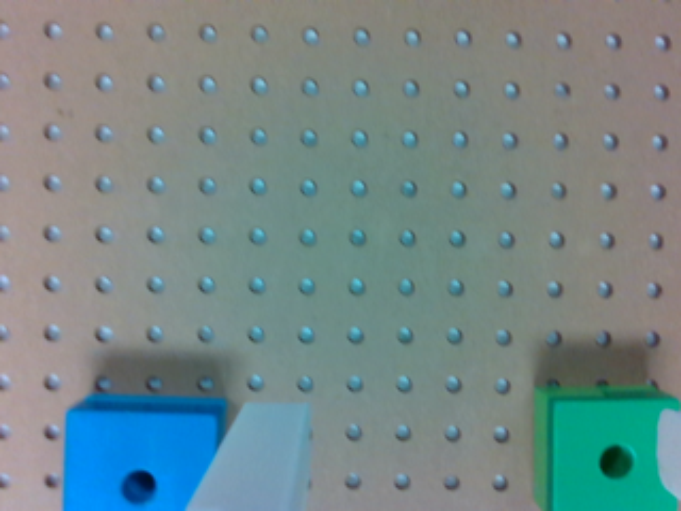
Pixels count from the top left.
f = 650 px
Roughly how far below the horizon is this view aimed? 87 degrees
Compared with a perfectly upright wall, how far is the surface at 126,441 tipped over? 89 degrees
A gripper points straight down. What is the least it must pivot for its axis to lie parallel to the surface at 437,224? 90 degrees
